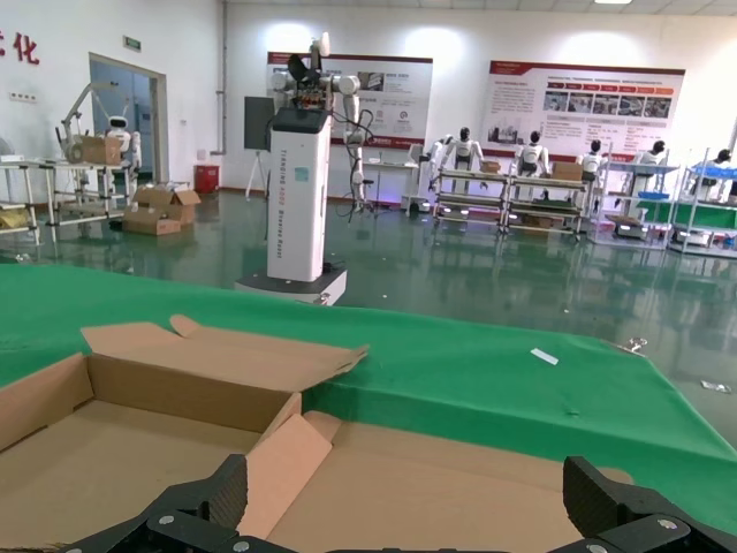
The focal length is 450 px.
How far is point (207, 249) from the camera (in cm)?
429.2
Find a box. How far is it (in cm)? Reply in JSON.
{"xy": [564, 172], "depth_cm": 582.8}
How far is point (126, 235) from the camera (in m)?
4.550
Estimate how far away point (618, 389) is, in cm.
58.5
